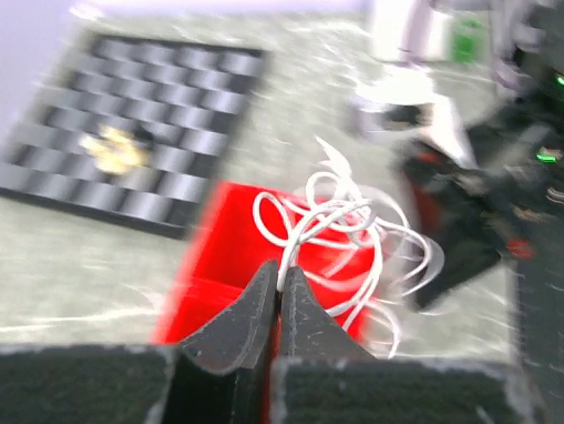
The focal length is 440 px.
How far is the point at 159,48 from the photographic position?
69.2cm

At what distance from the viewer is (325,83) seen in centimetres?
62.4

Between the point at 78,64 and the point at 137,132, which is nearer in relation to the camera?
the point at 137,132

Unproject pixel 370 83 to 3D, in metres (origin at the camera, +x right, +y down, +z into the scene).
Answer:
(0.125, -0.180, 0.609)

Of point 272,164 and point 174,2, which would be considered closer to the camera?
point 272,164

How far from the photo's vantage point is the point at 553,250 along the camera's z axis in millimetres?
451

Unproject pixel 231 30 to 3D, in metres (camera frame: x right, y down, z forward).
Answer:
(-0.082, -0.294, 0.714)

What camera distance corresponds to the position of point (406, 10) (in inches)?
21.78

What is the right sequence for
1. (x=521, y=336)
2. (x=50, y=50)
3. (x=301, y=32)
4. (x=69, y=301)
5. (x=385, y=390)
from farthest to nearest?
1. (x=50, y=50)
2. (x=301, y=32)
3. (x=69, y=301)
4. (x=521, y=336)
5. (x=385, y=390)

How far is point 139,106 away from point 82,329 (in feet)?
1.038

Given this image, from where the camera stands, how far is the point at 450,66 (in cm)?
60.2

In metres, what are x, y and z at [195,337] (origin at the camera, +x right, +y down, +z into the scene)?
(-0.017, 0.025, 0.086)

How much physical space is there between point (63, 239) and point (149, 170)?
0.466 feet

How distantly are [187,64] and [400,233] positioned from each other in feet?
1.332

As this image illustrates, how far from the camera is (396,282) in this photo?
1.539ft

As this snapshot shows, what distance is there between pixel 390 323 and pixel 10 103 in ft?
2.098

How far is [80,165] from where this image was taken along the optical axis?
1.976 feet

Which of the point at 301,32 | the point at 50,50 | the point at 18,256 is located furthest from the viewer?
the point at 50,50

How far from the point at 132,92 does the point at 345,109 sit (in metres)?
0.315

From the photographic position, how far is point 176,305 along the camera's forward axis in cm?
41.8

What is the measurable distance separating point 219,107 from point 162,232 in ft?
0.645

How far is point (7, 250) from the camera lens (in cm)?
58.2
